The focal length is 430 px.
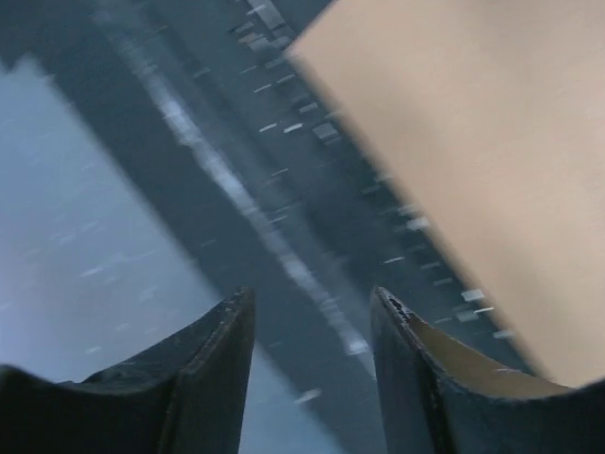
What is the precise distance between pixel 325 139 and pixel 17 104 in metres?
0.18

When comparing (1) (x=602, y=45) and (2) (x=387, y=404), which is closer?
(2) (x=387, y=404)

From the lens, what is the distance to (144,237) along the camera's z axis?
0.788 feet

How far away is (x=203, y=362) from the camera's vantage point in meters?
0.08

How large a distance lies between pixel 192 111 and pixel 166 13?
45 mm

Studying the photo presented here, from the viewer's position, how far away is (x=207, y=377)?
3.36 inches

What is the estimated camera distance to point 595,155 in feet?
0.54

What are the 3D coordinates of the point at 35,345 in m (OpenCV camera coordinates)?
(-0.174, 0.077, 0.279)

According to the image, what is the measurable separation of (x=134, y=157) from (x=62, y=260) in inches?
3.57

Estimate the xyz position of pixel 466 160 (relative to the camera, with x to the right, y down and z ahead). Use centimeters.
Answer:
(7.0, -2.8, 18.1)

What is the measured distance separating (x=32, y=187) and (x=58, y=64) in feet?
0.25

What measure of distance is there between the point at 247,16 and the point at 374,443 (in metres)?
0.22

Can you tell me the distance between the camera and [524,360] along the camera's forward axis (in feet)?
0.63

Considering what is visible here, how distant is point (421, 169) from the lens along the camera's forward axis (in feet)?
0.62

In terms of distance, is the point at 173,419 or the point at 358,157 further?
the point at 358,157

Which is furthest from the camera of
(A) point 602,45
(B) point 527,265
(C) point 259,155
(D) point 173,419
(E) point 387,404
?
(C) point 259,155

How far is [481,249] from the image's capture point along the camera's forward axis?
0.617 ft

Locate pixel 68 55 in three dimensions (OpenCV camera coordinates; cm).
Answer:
(-12.0, -8.8, 22.4)

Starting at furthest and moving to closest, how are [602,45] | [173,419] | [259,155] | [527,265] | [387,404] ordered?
[259,155] > [527,265] > [602,45] > [387,404] > [173,419]

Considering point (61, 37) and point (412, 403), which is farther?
point (61, 37)

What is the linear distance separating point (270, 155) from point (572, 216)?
0.439 feet

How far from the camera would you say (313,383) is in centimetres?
22.7

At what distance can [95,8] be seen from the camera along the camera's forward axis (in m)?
0.21
